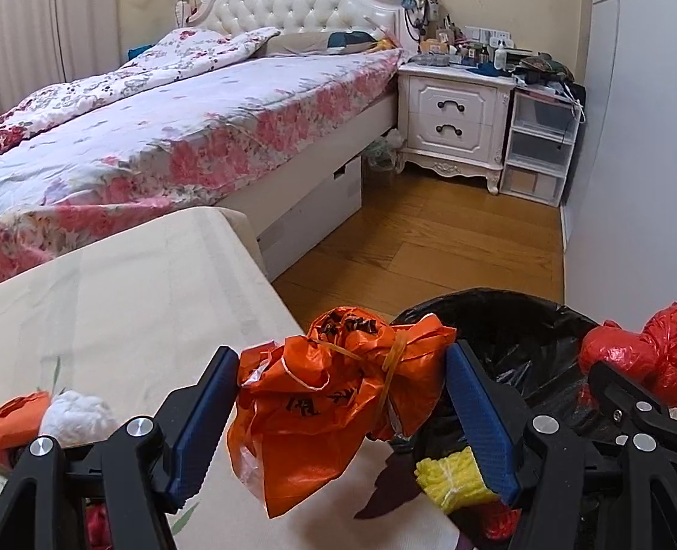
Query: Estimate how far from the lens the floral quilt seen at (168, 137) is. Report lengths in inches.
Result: About 25.2 inches.
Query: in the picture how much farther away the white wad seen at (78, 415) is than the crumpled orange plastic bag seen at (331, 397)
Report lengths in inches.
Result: The white wad seen at (78, 415) sits 1.1 inches further back.
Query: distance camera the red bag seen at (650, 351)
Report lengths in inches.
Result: It's 4.9 inches away.
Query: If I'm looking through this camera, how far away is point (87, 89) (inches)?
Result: Its depth is about 51.0 inches.
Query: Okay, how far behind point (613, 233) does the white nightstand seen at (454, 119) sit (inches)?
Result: 31.5 inches more distance.
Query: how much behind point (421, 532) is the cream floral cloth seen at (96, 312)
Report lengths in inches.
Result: My estimate is 4.3 inches.
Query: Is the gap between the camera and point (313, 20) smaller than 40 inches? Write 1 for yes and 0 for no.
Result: 0
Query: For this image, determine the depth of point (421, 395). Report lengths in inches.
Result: Estimated at 4.4 inches.
